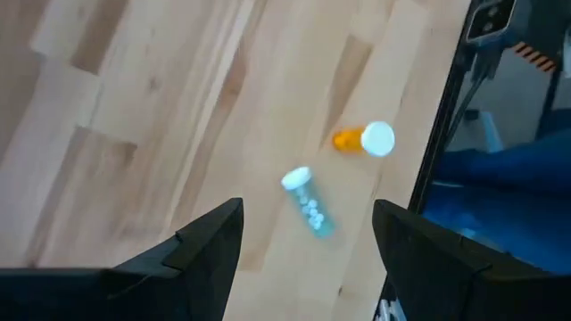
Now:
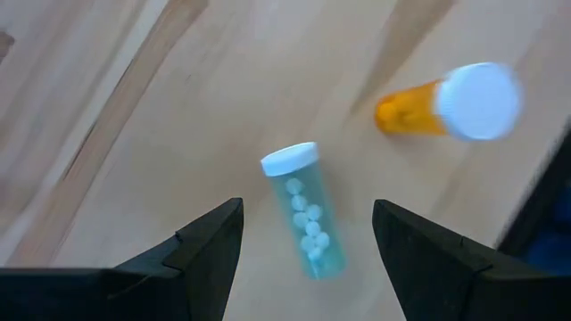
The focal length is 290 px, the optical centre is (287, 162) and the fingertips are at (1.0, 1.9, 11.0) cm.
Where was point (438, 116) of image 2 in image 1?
[364, 148]
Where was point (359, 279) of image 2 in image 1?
[344, 237]
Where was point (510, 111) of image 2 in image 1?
[392, 142]
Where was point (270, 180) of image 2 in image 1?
[286, 190]
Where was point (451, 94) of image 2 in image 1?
[366, 138]
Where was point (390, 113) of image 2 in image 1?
[341, 142]
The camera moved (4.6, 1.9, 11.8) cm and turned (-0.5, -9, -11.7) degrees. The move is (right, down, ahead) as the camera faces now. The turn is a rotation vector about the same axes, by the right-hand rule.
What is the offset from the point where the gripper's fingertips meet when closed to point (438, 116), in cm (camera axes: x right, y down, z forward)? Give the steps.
In image 1: (364, 148)
Lens distortion: small
Corrected for the turn = (364, 148) rotated by (0.5, 9, 11.7) degrees = (417, 166)
Shift in y = 166 − 116 = 50 px
Pixels from centre = 166 − 162 = 4 px
Depth = (focal length × move down − pixels from centre × move ahead) ÷ shift = (290 × 1.9 − 4 × 11.8) ÷ 50 = (551 − 47.2) ÷ 50 = 503.8 ÷ 50 = 10.1 cm
Right of the camera = (x − centre x) × depth ÷ focal length = (438 − 287) × 10.1 ÷ 290 = 5.3 cm
Down from the camera = (y − centre y) × depth ÷ focal length = (116 − 162) × 10.1 ÷ 290 = -1.6 cm
Offset = (right, down, depth) − fingertips = (5.3, -1.6, 10.1) − (1.0, 1.9, 11.0) = (4.3, -3.5, -0.9) cm
If I closed now, would that point be between the fingertips? no
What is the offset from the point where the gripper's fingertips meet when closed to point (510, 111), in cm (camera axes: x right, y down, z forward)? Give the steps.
In image 1: (392, 142)
Lens distortion: small
Corrected for the turn = (392, 142) rotated by (0.5, 9, 11.7) degrees = (449, 166)
Shift in x = 449 − 510 = -61 px
Pixels from centre = 449 − 287 = 162 px
Depth = (focal length × move right − pixels from centre × move ahead) ÷ shift = (290 × 4.6 − 162 × 11.8) ÷ (-61) = (1334 − 1911.6) ÷ (-61) = -577.6 ÷ (-61) = 9.5 cm
Right of the camera = (x − centre x) × depth ÷ focal length = (510 − 287) × 9.5 ÷ 290 = 7.3 cm
Down from the camera = (y − centre y) × depth ÷ focal length = (111 − 162) × 9.5 ÷ 290 = -1.7 cm
Offset = (right, down, depth) − fingertips = (7.3, -1.7, 9.5) − (1.0, 1.9, 11.0) = (6.3, -3.6, -1.5) cm
If I closed now, would that point be between the fingertips? no
